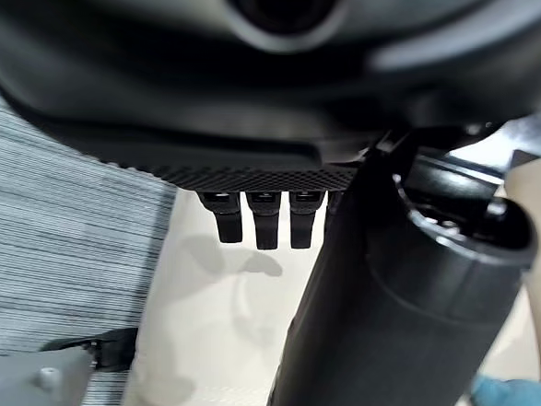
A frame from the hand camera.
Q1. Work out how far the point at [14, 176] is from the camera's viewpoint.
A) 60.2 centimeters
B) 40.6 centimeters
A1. A)

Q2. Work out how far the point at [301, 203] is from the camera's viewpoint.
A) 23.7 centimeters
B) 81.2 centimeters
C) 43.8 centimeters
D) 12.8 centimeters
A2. D)

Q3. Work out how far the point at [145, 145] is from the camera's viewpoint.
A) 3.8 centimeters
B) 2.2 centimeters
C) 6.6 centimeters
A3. C)

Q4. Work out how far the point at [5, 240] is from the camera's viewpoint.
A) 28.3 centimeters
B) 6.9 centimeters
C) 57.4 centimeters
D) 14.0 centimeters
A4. C)

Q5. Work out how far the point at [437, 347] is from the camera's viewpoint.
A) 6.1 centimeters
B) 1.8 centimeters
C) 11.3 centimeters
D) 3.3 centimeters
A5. A)

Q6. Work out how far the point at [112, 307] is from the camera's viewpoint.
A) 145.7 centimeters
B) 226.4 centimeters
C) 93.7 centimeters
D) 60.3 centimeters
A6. D)

